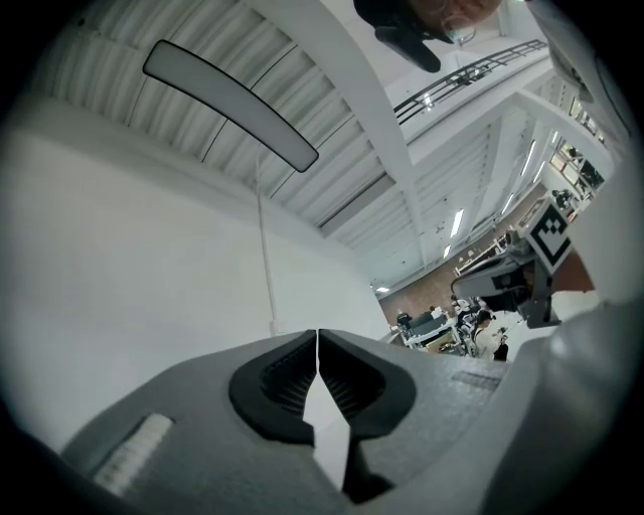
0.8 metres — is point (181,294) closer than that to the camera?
yes

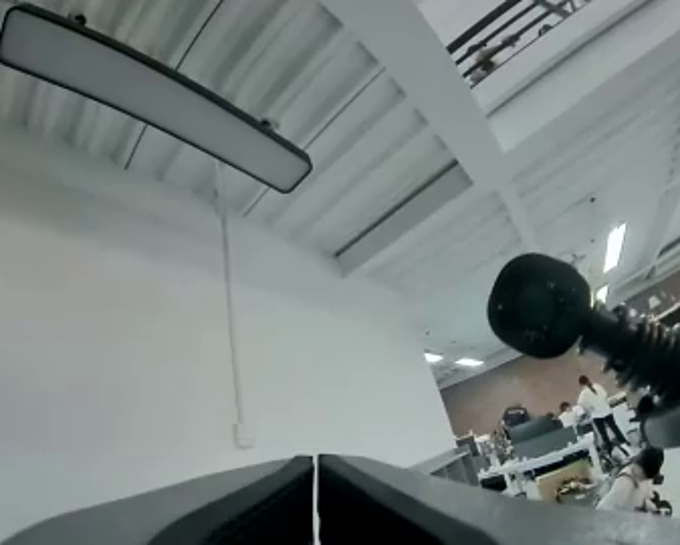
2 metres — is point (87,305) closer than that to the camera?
yes

